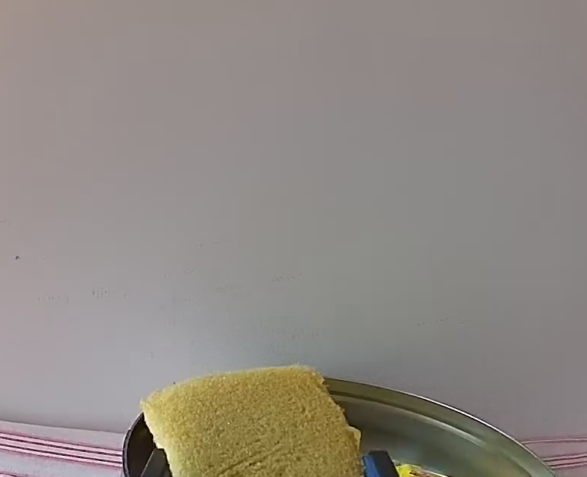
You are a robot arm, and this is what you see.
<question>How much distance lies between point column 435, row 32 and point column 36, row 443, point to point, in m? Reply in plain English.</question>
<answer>Just about 0.490 m.</answer>
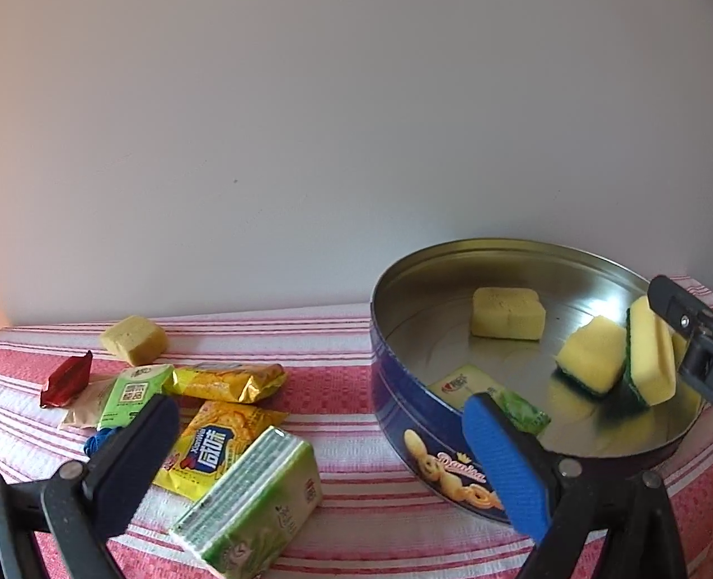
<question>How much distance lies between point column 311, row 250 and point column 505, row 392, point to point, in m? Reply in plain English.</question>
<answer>Just about 0.221 m.</answer>
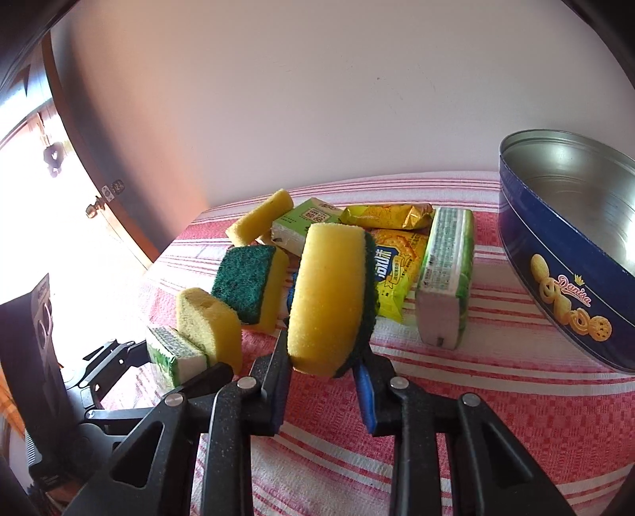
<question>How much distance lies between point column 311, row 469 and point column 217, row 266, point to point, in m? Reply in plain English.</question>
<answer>Just about 0.263 m.</answer>
